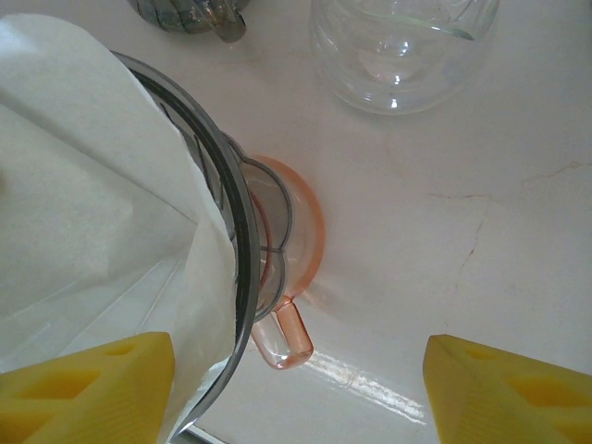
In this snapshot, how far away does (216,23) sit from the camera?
194 mm

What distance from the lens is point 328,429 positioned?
9.62 inches

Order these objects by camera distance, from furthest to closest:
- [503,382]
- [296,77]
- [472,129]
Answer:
[296,77], [472,129], [503,382]

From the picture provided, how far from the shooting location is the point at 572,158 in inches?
8.31

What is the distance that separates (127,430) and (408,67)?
234 millimetres

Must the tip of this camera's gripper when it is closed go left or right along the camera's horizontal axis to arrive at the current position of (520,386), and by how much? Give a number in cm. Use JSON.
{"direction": "right", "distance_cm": 4.2}

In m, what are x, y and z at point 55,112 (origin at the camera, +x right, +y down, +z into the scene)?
(-0.064, -0.030, 0.097)

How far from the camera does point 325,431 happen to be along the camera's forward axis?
0.24 meters

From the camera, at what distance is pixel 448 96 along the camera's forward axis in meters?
0.22

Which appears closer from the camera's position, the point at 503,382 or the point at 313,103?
the point at 503,382

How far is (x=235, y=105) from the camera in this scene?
0.25 meters

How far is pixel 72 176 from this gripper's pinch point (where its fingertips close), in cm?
8.4

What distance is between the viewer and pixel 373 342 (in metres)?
0.24

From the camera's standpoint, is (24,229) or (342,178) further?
(342,178)

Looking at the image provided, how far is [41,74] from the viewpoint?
8.9cm

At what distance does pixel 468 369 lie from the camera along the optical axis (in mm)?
72

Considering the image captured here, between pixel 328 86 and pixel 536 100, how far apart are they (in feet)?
0.41

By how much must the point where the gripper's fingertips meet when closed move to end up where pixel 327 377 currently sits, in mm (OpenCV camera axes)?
(21, 71, 150)

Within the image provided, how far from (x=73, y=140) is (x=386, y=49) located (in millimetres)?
196

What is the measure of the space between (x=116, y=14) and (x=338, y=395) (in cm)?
31.9

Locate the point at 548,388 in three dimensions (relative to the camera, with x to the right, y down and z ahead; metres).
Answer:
(0.049, 0.032, 0.069)

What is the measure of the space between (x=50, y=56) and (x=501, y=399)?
0.393ft

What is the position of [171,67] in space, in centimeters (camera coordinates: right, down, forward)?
(-8.9, -11.3, 26.2)

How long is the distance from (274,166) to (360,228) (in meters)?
0.07

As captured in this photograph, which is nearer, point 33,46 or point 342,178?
point 33,46

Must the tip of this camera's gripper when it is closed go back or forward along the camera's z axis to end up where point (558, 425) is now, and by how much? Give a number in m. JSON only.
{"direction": "back", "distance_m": 0.038}

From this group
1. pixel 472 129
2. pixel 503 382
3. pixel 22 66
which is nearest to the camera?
pixel 503 382
